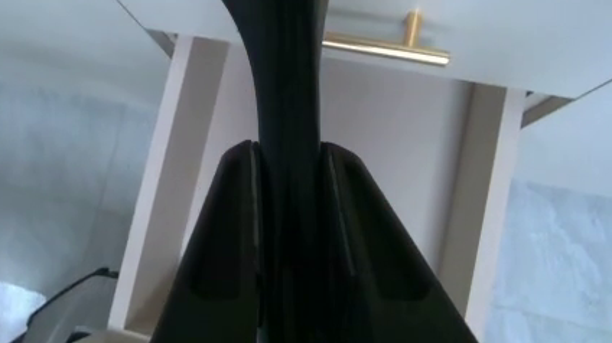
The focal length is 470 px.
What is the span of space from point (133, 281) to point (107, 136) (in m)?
0.709

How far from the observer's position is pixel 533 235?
3.273ft

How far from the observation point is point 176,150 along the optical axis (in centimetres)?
51.5

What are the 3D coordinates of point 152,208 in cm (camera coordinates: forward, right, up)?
(48.6, -16.3, -3.9)

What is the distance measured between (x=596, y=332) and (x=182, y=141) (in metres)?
0.899

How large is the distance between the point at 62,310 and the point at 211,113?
19.74 inches

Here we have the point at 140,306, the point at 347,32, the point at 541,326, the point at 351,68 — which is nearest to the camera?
the point at 347,32

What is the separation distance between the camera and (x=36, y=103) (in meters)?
1.102

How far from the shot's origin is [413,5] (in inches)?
12.58

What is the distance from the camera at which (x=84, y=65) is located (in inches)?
24.47

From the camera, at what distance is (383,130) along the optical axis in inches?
25.78

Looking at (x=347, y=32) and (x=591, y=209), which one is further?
(x=591, y=209)

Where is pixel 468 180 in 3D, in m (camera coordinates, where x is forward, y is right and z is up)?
(0.584, 0.192, -0.011)

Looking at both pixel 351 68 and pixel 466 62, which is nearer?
pixel 466 62

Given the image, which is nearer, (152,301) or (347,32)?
(347,32)

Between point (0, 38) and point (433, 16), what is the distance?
0.531 metres

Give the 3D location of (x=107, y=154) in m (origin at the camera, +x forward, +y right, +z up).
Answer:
(1.092, -0.479, 0.040)

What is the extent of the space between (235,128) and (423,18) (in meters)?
0.339

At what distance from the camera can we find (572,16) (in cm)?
30.3

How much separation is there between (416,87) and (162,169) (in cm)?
36.5

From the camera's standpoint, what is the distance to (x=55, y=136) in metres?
1.098

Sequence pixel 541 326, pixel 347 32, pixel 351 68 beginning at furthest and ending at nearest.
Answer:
pixel 541 326, pixel 351 68, pixel 347 32

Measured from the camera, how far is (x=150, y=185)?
0.485 meters
